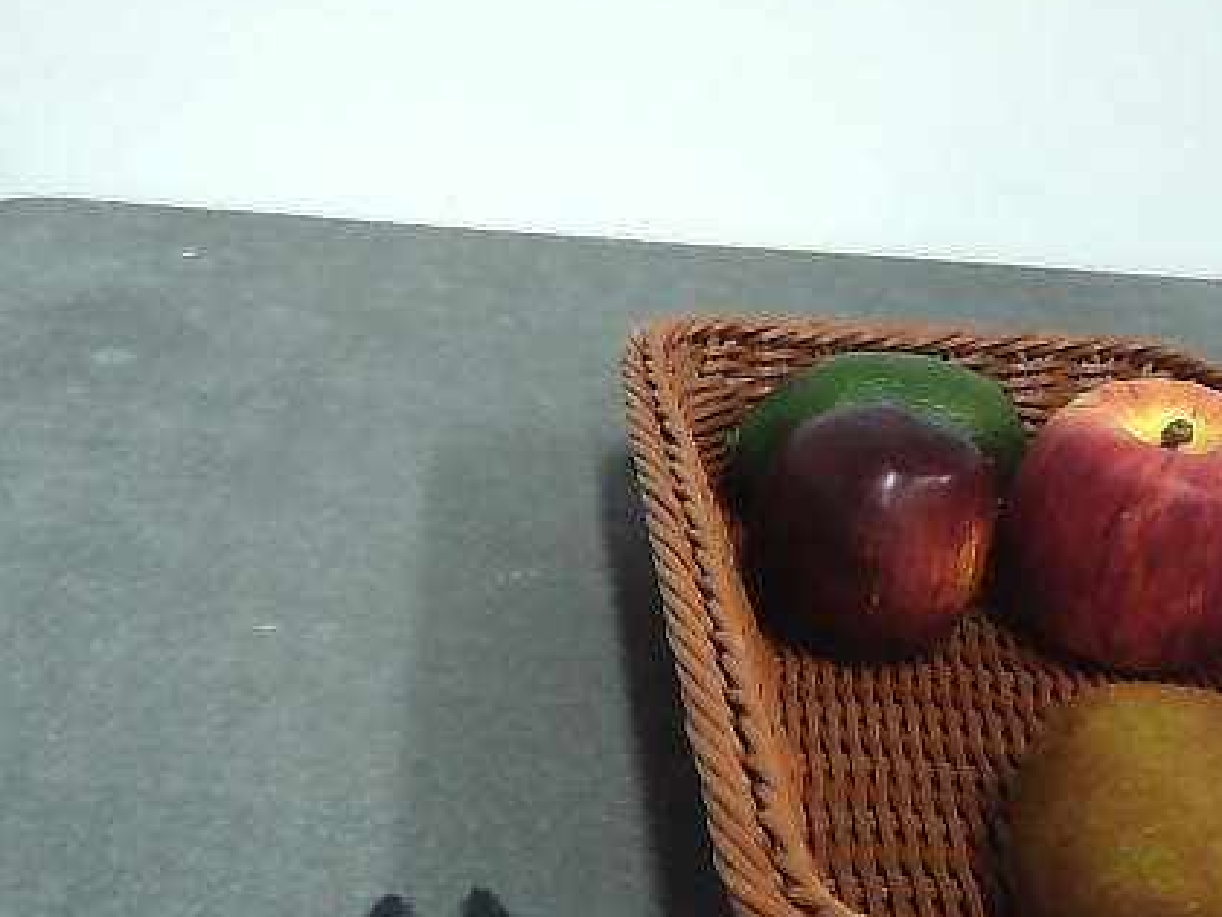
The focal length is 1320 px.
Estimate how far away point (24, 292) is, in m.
0.59
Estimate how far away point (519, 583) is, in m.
0.40
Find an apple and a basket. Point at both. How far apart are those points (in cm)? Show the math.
Apple: pixel (1159, 525), depth ≈ 32.1 cm
Basket: pixel (766, 761), depth ≈ 23.4 cm
Difference across the image ≈ 12.5 cm
Depth difference = 32.1 - 23.4 = 8.7 cm
Distance = √(difference across the image² + depth difference²) = √(12.5² + 8.7²) = 15.2 cm
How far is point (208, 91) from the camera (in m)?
0.67
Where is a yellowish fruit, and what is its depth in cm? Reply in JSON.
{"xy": [1179, 834], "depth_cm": 23.9}
